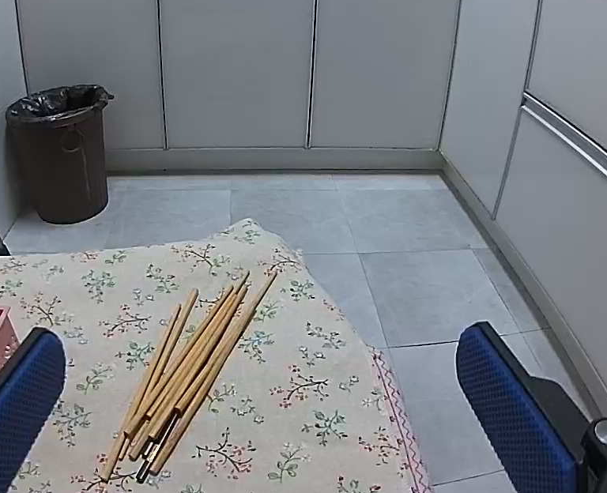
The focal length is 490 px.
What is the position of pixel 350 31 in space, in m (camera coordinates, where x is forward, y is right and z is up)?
(1.188, 0.131, 0.558)

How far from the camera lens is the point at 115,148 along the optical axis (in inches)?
51.36

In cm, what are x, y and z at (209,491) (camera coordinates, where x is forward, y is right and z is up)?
(38.9, -7.9, -21.9)

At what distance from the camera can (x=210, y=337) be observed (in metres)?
0.529

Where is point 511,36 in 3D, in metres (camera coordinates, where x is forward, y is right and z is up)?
(0.945, 0.477, 0.453)

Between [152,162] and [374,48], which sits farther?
[152,162]

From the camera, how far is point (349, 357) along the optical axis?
525mm

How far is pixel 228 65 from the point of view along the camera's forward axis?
1.205 meters

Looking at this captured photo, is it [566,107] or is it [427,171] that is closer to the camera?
[566,107]

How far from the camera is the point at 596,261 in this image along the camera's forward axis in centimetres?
74.4

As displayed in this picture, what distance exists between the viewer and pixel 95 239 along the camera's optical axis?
3.633 feet

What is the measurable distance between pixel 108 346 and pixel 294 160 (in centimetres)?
98.3

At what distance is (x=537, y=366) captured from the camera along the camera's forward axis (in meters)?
0.863

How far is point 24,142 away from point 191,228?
47.0 centimetres

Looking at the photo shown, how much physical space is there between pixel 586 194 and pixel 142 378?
76.2 cm

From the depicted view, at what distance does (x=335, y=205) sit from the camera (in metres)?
1.306

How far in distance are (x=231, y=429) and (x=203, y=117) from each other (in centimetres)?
101.5

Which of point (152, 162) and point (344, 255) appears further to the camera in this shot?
point (152, 162)

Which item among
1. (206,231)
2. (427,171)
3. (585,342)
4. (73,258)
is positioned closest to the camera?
(73,258)

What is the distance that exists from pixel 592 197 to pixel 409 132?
716mm

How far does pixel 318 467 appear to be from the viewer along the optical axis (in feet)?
1.366

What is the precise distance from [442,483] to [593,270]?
0.438m

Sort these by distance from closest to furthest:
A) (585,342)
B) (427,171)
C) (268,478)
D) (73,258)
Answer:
(268,478), (73,258), (585,342), (427,171)
